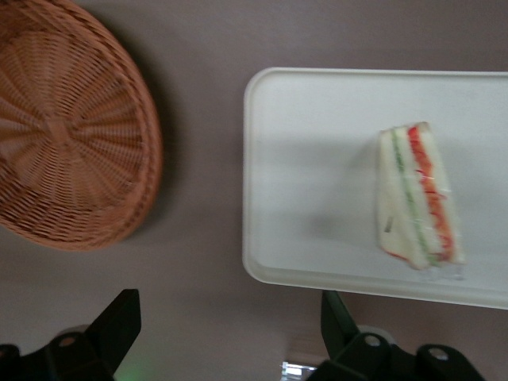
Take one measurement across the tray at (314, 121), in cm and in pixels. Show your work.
True size ≈ 27.0 cm
Opposite edges: (374, 293), (378, 70)
Size in pixels = √((378 − 374)² + (293 − 70)²) = 223 px
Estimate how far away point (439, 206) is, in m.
0.258
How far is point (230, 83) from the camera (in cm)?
34.0
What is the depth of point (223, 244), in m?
0.413
